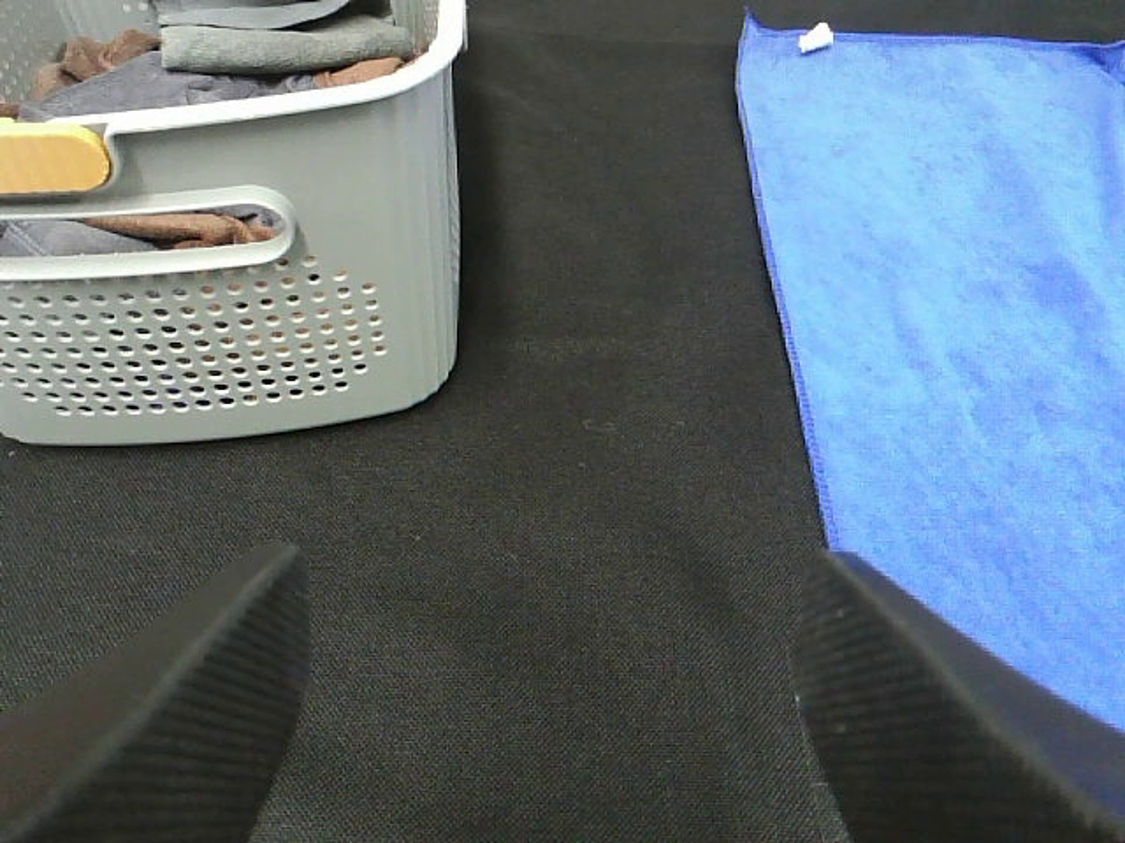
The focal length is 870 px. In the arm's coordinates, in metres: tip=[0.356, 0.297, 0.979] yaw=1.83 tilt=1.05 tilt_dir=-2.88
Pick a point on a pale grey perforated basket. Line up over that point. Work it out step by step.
Pale grey perforated basket: at (322, 324)
Where the gripper would land: below the image
Gap right in the image ≈ -0.098 m
Gap up in the image ≈ 0.207 m
Image right, in the arm's axes = (cos(yaw), sin(yaw)) = (cos(1.83), sin(1.83)) = (-0.256, 0.967)
Image up, in the arm's axes = (-sin(yaw), cos(yaw)) = (-0.967, -0.256)
Move = gap right × image right + gap up × image up = -0.098 × (-0.256, 0.967) + 0.207 × (-0.967, -0.256) = (-0.175, -0.148) m
Goal = tip + move = (0.356, 0.297) + (-0.175, -0.148) = (0.181, 0.149) m
Distance to move = √((-0.175)² + (-0.148)²) = 0.229 m
Lined up before the move (within 0.02 m)? 0.229 ≥ 0.02, so no
